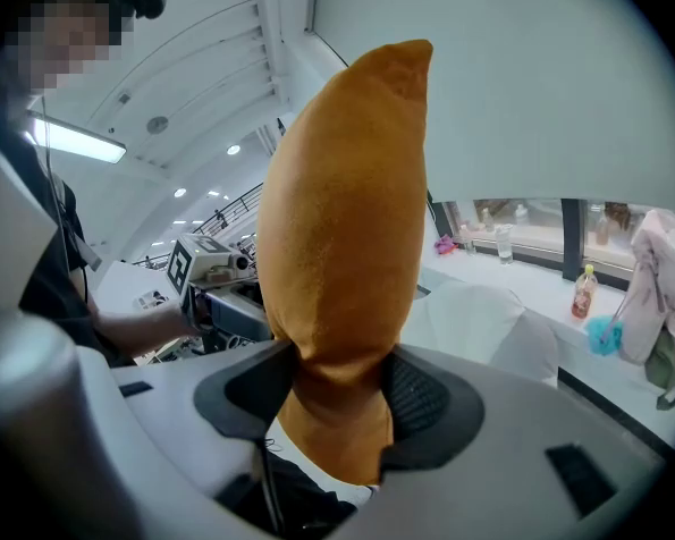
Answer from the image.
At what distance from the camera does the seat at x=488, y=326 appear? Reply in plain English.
The camera is 58.8 cm from the seat at x=488, y=326.
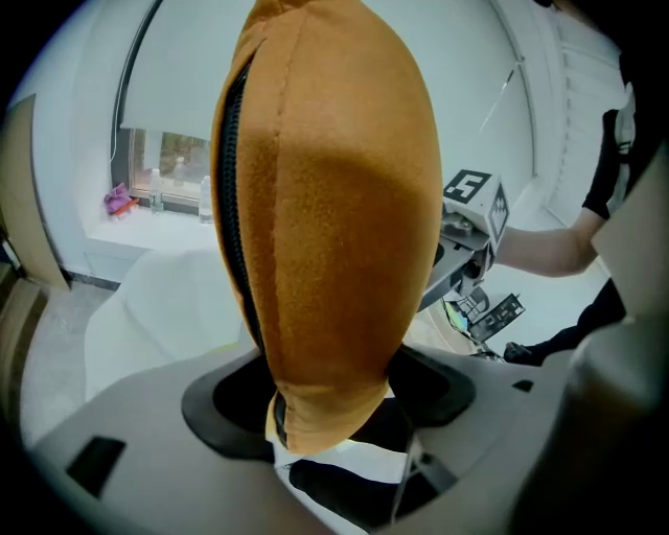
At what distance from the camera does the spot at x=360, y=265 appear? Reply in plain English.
The camera is 6.6 cm from the spot at x=360, y=265.
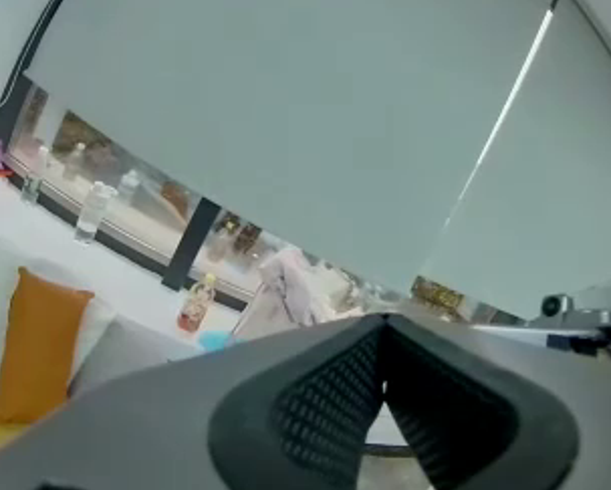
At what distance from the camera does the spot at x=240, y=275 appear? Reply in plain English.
The camera is 141.1 cm from the spot at x=240, y=275.
